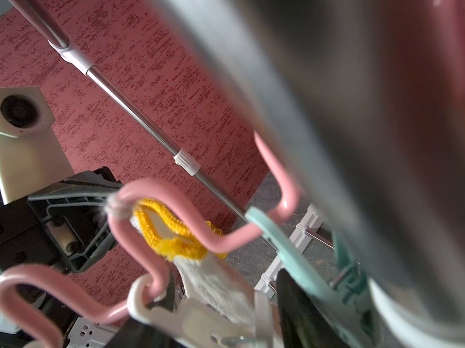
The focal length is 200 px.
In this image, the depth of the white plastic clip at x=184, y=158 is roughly 37.5 cm.
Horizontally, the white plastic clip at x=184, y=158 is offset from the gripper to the left.
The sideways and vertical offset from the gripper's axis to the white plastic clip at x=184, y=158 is 8.0 cm to the left and 6.1 cm down.
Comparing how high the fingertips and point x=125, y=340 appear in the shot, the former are higher.
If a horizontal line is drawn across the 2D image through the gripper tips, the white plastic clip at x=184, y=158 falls above it.
